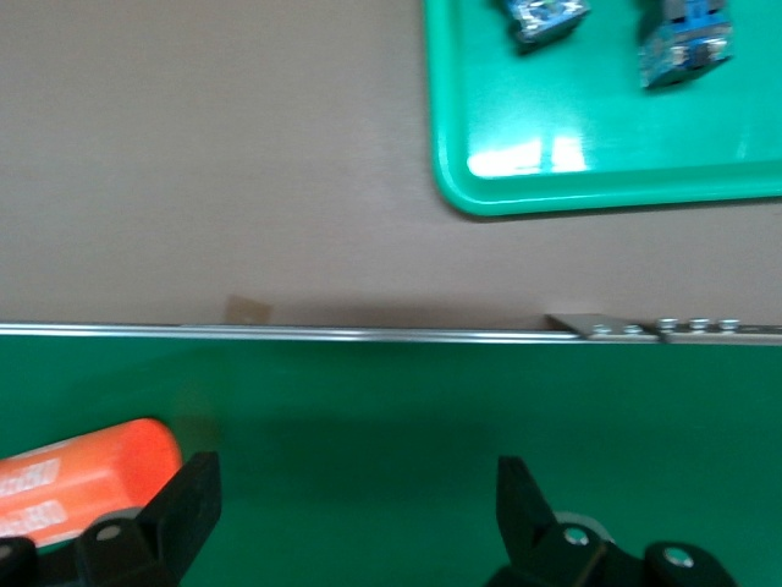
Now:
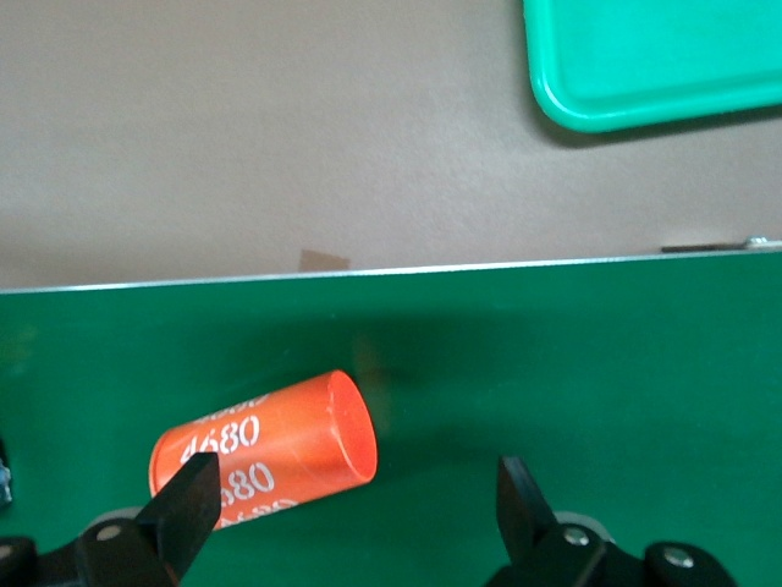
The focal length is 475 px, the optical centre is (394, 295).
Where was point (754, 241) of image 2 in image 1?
[598, 331]
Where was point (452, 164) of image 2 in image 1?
[367, 228]
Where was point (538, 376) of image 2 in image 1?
[412, 434]
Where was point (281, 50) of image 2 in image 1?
[217, 112]
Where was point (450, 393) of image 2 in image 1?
[337, 444]
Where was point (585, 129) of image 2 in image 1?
[480, 212]
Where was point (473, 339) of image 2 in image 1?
[358, 400]
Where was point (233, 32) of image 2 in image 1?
[174, 91]
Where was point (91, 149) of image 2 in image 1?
[35, 187]
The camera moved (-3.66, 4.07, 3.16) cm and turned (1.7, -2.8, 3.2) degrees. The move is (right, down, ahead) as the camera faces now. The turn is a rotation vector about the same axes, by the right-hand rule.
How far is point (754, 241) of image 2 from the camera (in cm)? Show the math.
Match in image 1: (598, 331)
Lens distortion: small
With the camera's turn undone = (598, 331) rotated by (-1.7, 2.8, -3.2) degrees = (629, 334)
Disparity in x = 629 − 754 = -125 px
Pixels from centre = 629 − 394 = 235 px
Depth = (focal length × move right − pixels from centre × move ahead) ÷ disparity = (475 × (-3.66) − 235 × 3.16) ÷ (-125) = (-1738.5 − 742.6) ÷ (-125) = -2481.1 ÷ (-125) = 19.8 cm
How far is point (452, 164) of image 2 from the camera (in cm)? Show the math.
Match in image 1: (367, 228)
Lens distortion: small
With the camera's turn undone = (367, 228) rotated by (-1.7, 2.8, -3.2) degrees = (387, 243)
Disparity in y = 243 − 164 = 79 px
Pixels from centre = 243 − 295 = -52 px
Depth = (focal length × move down − pixels from centre × move ahead) ÷ disparity = (475 × 4.07 − (-52) × 3.16) ÷ 79 = (1933.25 − (-164.32)) ÷ 79 = 2097.57 ÷ 79 = 26.6 cm
